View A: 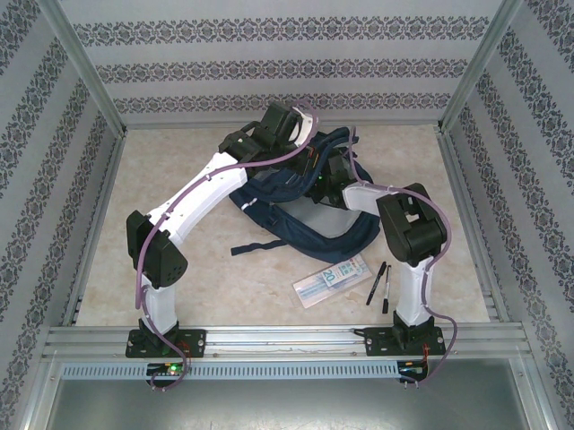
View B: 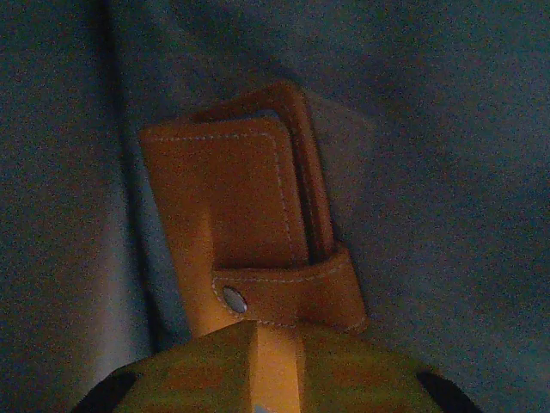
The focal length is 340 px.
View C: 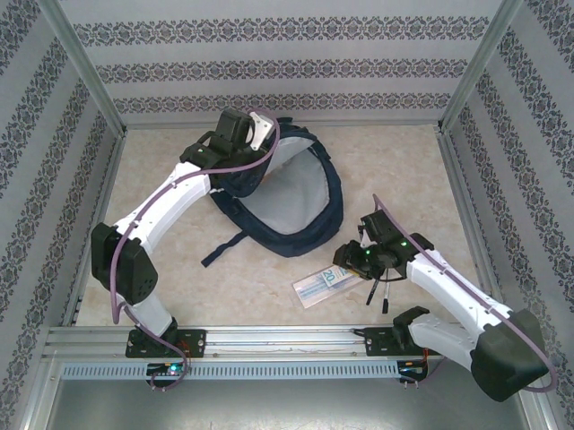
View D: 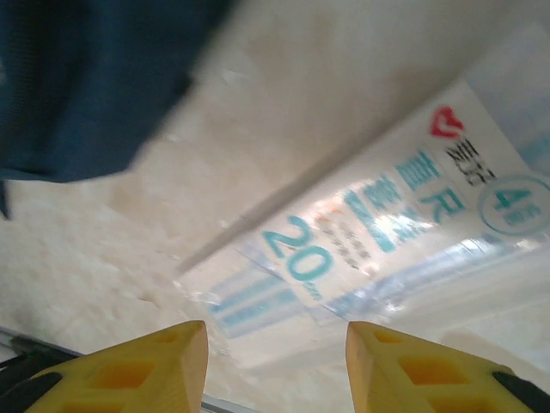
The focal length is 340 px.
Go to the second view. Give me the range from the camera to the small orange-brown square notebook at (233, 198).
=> 3.4 inches
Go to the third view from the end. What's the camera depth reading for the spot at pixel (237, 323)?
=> 3.4 inches
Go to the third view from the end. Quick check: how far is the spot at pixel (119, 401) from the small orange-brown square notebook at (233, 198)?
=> 1.9 inches
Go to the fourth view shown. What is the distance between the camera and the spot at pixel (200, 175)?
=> 7.4 inches
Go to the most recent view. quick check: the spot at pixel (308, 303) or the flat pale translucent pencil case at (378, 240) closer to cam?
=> the flat pale translucent pencil case at (378, 240)
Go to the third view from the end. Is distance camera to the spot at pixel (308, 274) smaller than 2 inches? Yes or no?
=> no
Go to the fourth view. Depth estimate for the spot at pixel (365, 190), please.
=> 5.6 inches
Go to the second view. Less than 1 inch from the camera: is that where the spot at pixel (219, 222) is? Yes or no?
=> no
